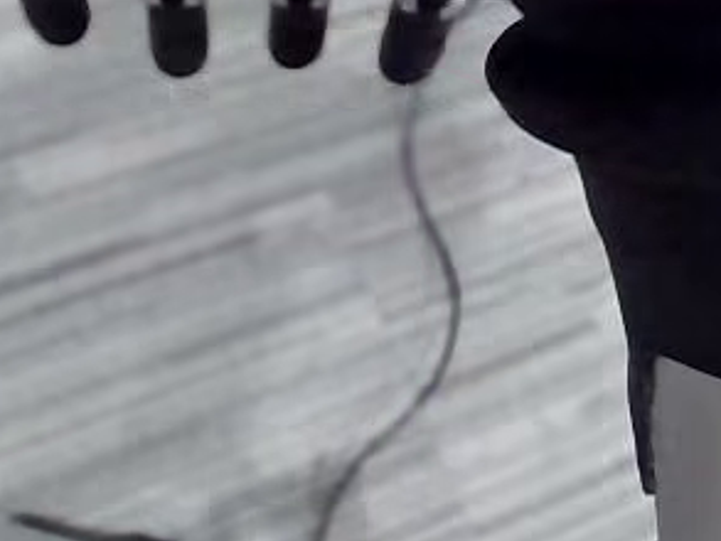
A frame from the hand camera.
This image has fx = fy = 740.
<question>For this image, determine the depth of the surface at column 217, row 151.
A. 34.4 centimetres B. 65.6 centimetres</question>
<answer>B. 65.6 centimetres</answer>
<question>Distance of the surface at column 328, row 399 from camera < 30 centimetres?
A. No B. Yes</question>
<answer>A. No</answer>
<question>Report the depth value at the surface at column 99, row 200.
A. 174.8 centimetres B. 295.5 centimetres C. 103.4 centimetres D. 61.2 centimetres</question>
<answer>D. 61.2 centimetres</answer>
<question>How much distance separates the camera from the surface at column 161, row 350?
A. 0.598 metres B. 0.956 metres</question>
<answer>A. 0.598 metres</answer>
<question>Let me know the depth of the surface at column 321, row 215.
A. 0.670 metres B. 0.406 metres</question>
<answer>A. 0.670 metres</answer>
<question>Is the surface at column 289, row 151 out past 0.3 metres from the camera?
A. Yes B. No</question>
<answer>A. Yes</answer>
